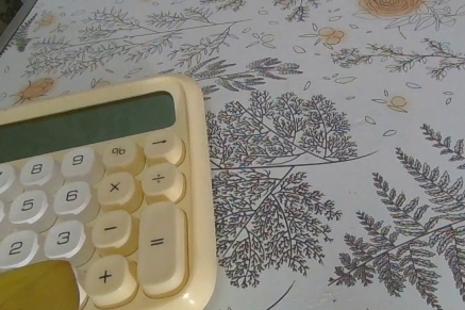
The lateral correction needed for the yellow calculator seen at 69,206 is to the left.
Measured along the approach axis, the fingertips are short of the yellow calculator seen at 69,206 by 0.07 meters.
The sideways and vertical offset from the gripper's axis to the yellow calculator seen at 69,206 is 0.09 meters left and 0.03 meters down.
